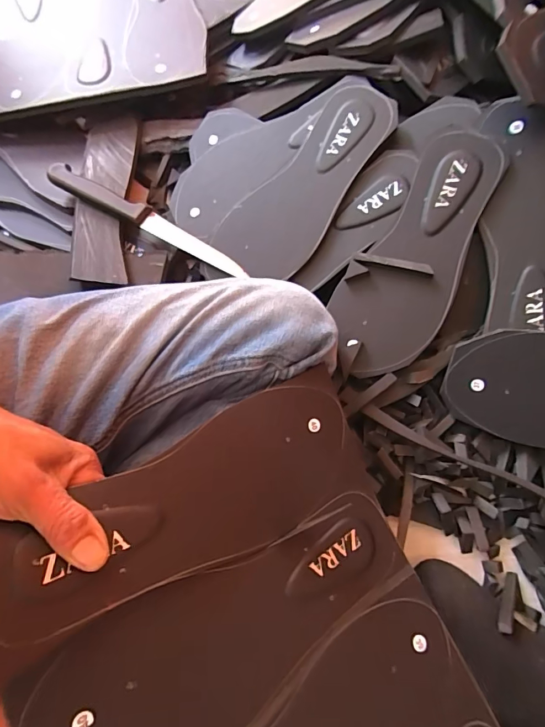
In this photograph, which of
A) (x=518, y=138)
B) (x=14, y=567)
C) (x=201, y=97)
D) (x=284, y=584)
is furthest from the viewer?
(x=201, y=97)

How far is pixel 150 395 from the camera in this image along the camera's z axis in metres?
0.322

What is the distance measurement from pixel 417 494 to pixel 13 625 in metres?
0.320

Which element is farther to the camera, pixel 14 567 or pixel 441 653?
pixel 441 653

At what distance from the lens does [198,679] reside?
9.67 inches

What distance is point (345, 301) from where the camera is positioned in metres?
0.403

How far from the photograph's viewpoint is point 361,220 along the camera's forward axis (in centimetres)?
41.7

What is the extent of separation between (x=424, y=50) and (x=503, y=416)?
37.6cm

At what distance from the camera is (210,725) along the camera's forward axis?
24.1 cm

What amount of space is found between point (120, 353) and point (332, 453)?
183 millimetres

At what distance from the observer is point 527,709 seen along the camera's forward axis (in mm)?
299

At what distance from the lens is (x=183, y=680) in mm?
243

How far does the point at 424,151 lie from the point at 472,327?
0.174 m

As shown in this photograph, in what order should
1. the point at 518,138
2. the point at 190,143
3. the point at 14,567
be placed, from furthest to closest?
the point at 190,143
the point at 518,138
the point at 14,567

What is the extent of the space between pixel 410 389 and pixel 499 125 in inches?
10.18

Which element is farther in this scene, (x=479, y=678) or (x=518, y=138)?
(x=518, y=138)

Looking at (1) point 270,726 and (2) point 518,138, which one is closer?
(1) point 270,726

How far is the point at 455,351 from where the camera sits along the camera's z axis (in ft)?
1.250

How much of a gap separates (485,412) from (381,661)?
0.723 ft

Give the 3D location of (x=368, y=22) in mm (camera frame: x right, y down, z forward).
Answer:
(101, -360, 435)

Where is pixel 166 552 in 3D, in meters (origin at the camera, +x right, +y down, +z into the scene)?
(-0.064, 0.115, 0.251)

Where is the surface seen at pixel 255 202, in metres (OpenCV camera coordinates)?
(-0.018, -0.172, 0.440)

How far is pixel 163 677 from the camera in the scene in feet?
0.784
